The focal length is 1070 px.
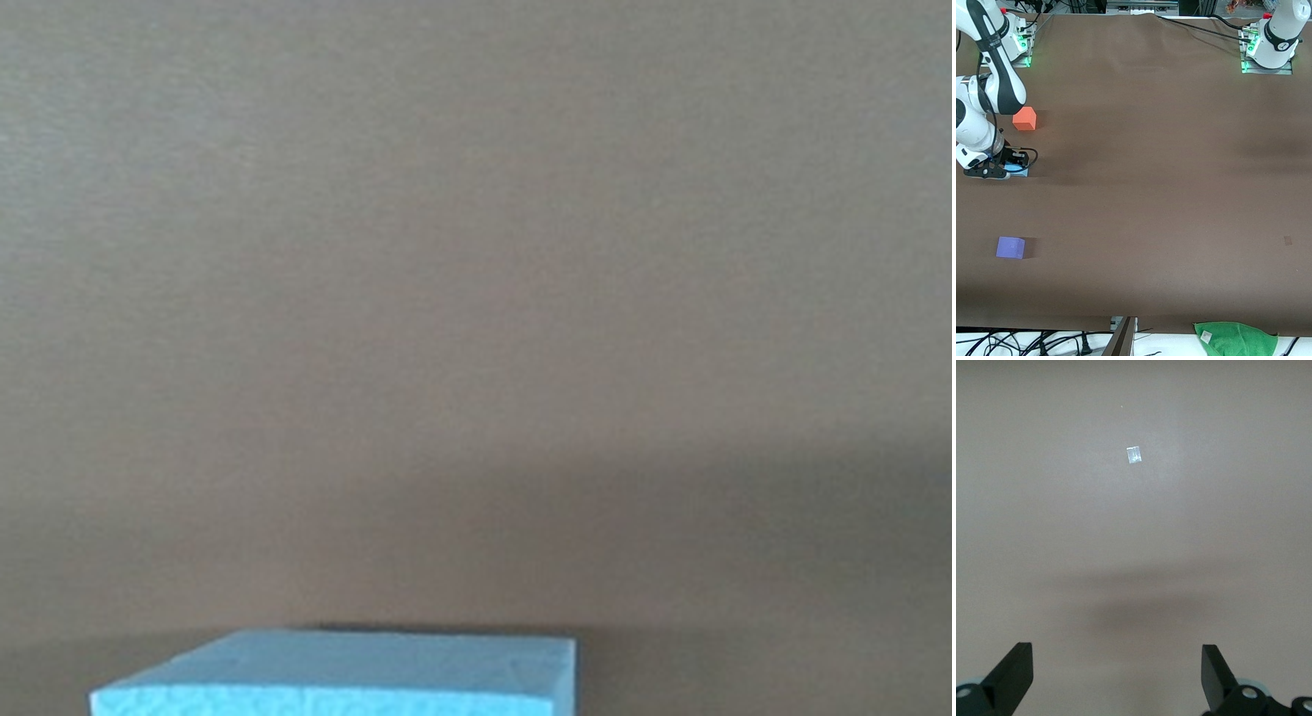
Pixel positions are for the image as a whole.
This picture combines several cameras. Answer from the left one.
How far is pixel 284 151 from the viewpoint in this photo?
20.2 centimetres

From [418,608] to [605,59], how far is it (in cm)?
10.8

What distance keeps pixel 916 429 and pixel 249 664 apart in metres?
0.132

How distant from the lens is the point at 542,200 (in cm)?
20.3

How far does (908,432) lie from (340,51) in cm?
12.7

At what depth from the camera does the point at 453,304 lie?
0.666ft

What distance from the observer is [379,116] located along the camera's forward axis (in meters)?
0.202

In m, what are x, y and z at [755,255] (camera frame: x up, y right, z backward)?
(0.018, 0.051, -0.203)

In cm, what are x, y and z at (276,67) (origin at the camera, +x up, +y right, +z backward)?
(5.3, -3.7, -20.1)

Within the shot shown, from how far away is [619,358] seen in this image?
0.204 meters

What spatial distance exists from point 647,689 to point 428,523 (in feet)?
0.178

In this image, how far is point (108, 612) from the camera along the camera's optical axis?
0.205 m

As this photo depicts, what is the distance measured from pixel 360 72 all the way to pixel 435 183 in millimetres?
24

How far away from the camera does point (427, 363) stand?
20.4cm

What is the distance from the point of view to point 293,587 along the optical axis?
0.205 meters

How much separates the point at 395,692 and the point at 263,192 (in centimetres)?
10.9

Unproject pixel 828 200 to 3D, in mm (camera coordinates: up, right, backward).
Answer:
(28, 64, -203)

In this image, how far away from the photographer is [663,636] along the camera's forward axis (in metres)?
0.206
